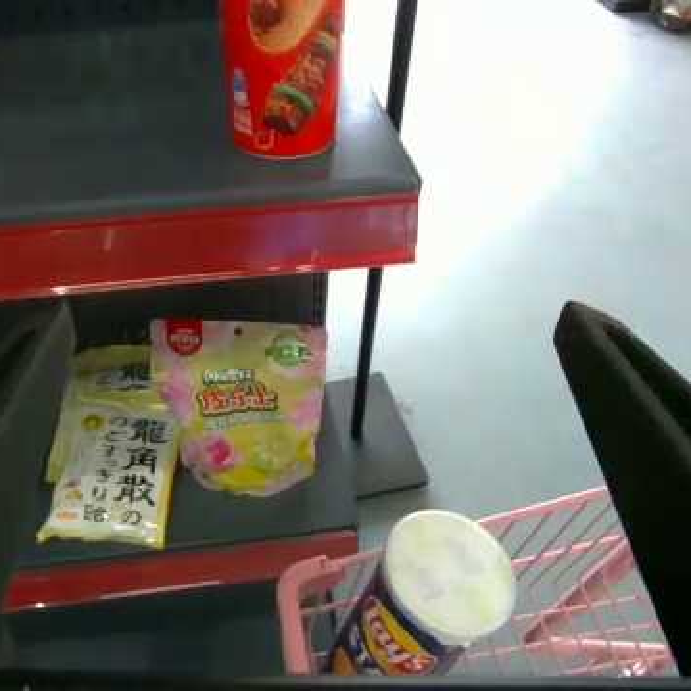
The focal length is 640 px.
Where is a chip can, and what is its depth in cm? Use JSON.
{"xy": [279, 31], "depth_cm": 31.8}
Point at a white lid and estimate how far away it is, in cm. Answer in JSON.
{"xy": [450, 576], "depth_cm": 32.0}
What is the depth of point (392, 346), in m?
1.62
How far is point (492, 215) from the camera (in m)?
2.00
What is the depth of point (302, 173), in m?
0.36
